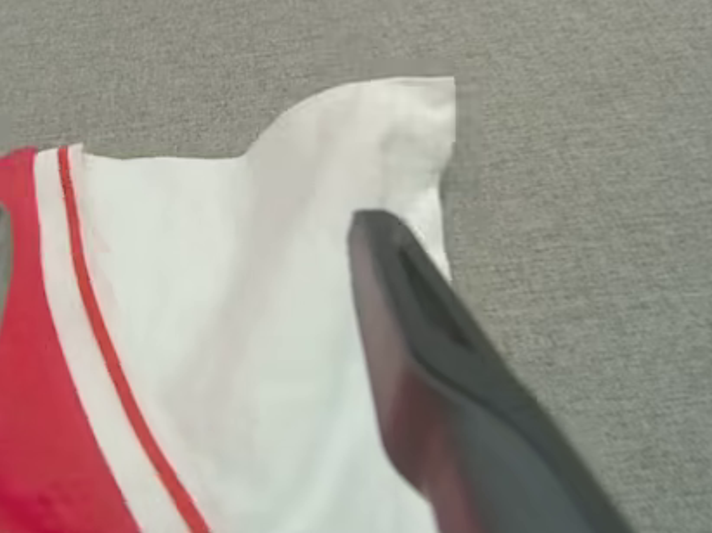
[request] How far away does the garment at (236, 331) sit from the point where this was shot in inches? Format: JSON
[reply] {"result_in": 8.9}
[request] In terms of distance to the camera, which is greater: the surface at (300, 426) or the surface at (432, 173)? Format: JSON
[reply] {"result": "surface at (432, 173)"}
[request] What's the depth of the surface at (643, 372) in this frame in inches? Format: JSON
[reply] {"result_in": 8.8}
